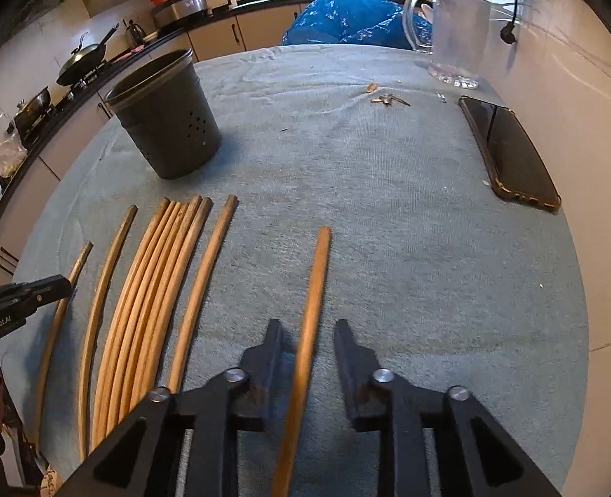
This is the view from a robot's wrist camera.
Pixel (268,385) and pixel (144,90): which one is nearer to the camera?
pixel (268,385)
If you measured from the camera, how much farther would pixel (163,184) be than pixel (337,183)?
about 0.030m
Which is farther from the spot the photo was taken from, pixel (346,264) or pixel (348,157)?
pixel (348,157)
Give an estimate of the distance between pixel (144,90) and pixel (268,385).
about 0.191m
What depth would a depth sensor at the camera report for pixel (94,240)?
about 0.186m
